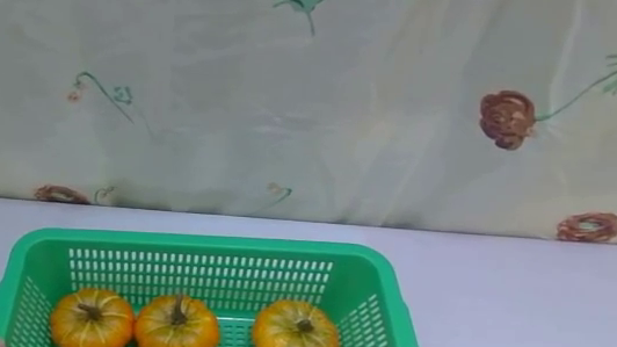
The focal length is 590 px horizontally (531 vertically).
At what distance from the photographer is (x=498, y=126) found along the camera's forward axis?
613 mm

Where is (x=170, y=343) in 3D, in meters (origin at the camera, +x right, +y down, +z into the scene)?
(-0.120, 0.170, 0.513)

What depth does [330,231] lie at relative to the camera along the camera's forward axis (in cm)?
71.8

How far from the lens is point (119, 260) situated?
0.584 m

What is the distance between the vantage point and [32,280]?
0.493m

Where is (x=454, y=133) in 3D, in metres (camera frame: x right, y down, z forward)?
(0.137, -0.042, 0.640)

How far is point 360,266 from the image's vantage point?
0.573 meters

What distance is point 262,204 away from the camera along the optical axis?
69.2 cm

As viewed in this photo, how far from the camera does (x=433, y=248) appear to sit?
73.7cm

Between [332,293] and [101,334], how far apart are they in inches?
8.81

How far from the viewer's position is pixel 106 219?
66.6 centimetres

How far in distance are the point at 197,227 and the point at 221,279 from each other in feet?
0.382

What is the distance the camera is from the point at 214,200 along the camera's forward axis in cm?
68.0

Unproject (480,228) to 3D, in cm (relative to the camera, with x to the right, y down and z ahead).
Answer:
(19.2, 7.2, 75.4)
